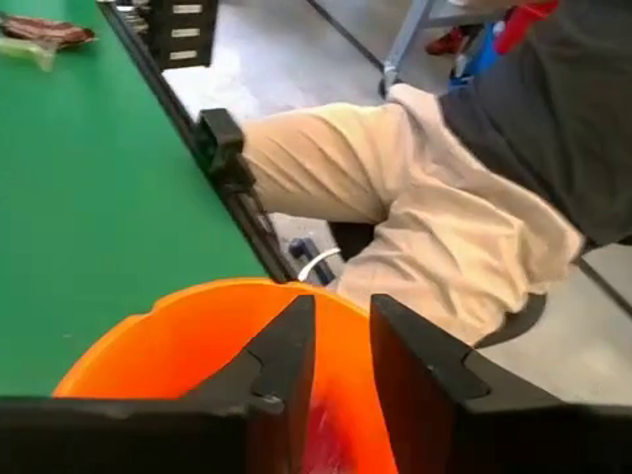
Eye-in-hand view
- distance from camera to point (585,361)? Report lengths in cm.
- Looks like 153.4 centimetres.
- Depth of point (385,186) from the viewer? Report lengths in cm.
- Estimated at 70.2 centimetres.
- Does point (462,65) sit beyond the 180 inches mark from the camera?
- No.
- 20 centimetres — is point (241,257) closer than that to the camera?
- No.
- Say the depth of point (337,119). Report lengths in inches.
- Close to 27.9 inches.
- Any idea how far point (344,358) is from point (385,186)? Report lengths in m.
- That's roughly 0.504 metres.
